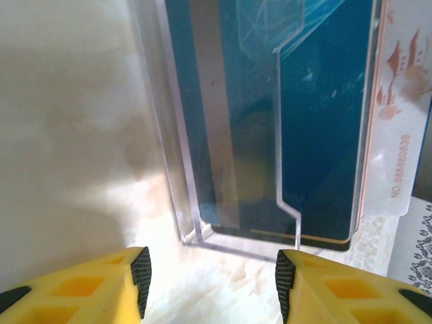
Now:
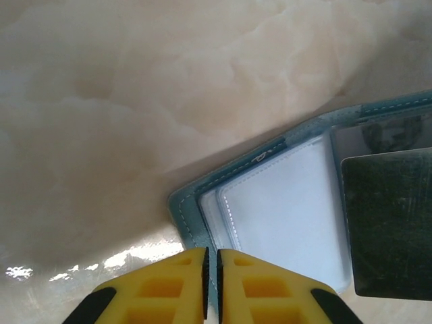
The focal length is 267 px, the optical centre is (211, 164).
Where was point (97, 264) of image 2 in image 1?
out of view
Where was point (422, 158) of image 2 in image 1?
out of view
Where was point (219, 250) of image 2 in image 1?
on the gripper
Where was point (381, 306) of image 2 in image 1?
out of view
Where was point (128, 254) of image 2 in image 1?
out of view
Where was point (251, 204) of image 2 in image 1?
out of view
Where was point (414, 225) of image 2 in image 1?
out of view
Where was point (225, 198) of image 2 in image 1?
out of view
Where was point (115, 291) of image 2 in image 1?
on the gripper
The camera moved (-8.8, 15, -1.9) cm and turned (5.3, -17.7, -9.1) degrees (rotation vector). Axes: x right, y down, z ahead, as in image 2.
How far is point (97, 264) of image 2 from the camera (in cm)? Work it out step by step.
In image 1: out of view, so can't triangulate
Estimated depth: about 9.8 cm
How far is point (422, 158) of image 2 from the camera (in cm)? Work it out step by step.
In image 1: out of view, so can't triangulate
Estimated depth: about 10.4 cm
